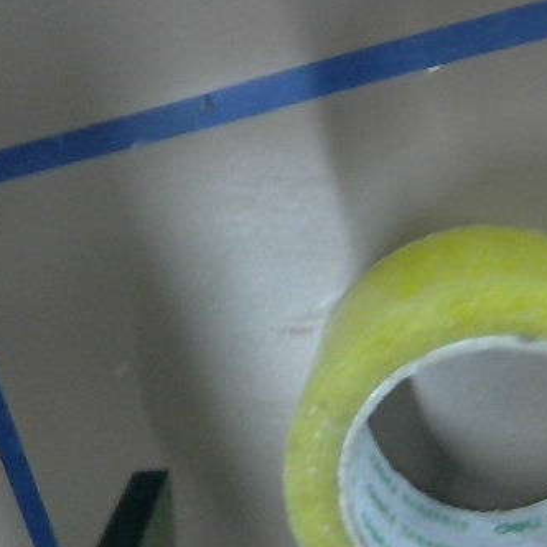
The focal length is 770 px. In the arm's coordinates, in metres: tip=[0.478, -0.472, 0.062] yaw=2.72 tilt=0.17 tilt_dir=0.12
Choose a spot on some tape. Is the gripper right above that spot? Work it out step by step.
Tape: at (467, 292)
Going straight down, the gripper lands at: (372, 444)
Error right in the picture ≈ 0.021 m
Error up in the picture ≈ 0.038 m
Picture right, in the arm's axes = (cos(yaw), sin(yaw)) = (cos(2.72), sin(2.72)) = (-0.912, 0.409)
Picture up, in the arm's axes = (-sin(yaw), cos(yaw)) = (-0.409, -0.912)
Move = error right × picture right + error up × picture up = 0.021 × (-0.912, 0.409) + 0.038 × (-0.409, -0.912) = (-0.035, -0.026) m
Target = tip + move = (0.478, -0.472) + (-0.035, -0.026) = (0.443, -0.498) m
Distance to move = √((-0.035)² + (-0.026)²) = 0.044 m
Lined up (within 0.02 m)? 0.044 ≥ 0.02, so no
